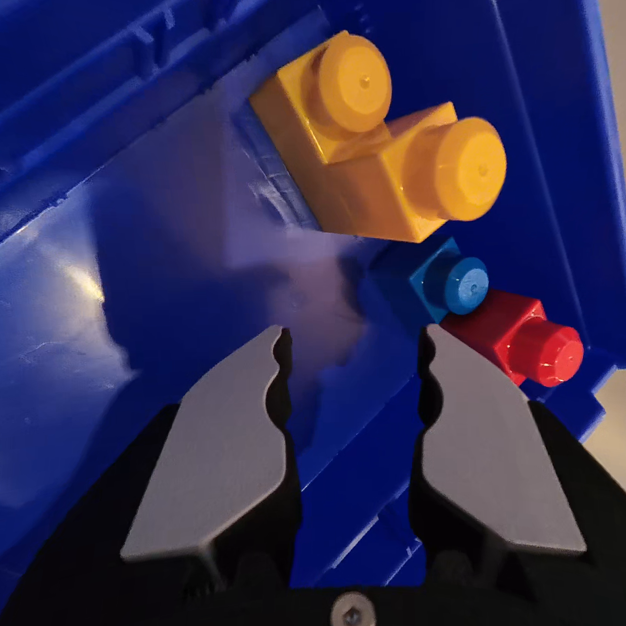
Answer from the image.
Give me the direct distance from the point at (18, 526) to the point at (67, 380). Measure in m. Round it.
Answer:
0.07
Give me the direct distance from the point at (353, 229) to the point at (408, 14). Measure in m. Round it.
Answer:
0.08
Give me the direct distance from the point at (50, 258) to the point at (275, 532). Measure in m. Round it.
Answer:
0.14
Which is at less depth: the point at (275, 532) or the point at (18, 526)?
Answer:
point at (275, 532)
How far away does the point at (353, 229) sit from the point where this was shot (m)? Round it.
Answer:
0.16
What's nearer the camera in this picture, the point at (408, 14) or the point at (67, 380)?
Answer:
point at (408, 14)
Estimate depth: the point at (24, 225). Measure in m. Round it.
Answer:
0.15
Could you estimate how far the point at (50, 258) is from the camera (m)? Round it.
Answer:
0.16
